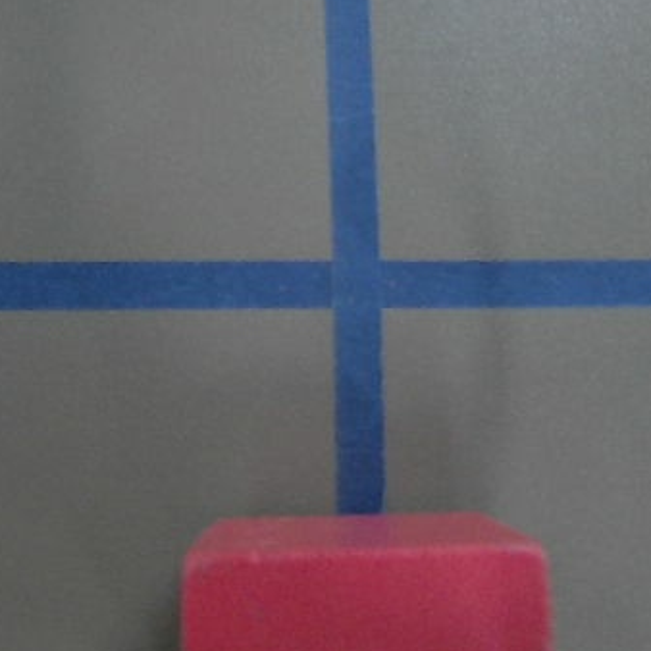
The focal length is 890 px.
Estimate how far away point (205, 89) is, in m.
0.195
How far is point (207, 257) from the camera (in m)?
0.188
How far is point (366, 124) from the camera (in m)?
0.194
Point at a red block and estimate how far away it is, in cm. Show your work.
Location: (378, 596)
Edges: (183, 596), (547, 596)
Size in pixels = 547 − 183 = 364 px
True size ≈ 5.4 cm
Depth = focal length × true size / size in pixels = 890 × 5.4 / 364 = 13.2 cm
